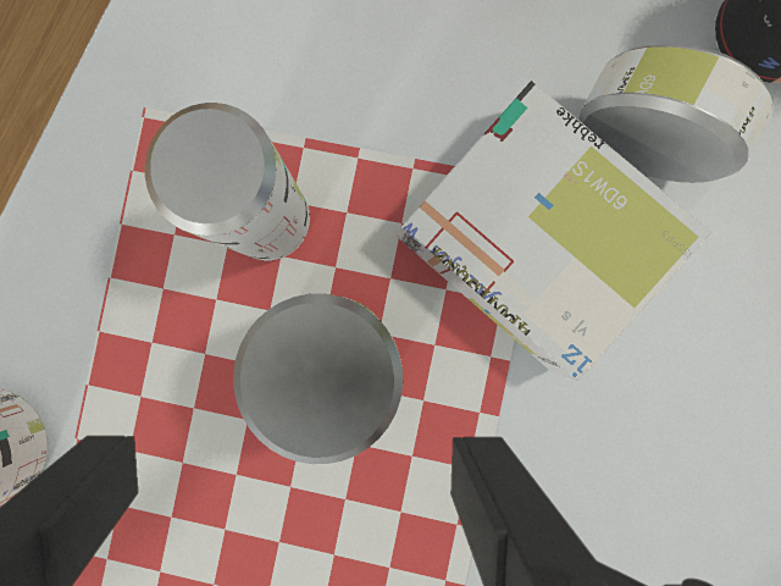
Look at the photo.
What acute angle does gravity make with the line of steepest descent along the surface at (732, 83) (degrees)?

84

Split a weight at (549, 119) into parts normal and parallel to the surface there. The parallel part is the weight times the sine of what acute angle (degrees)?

0

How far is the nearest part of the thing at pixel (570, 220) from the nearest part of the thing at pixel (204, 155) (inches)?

2.2

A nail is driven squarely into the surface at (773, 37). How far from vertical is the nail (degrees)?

90

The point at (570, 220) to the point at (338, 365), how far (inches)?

6.1

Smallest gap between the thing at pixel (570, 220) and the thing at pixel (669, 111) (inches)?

0.3

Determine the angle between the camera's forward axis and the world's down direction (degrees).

3

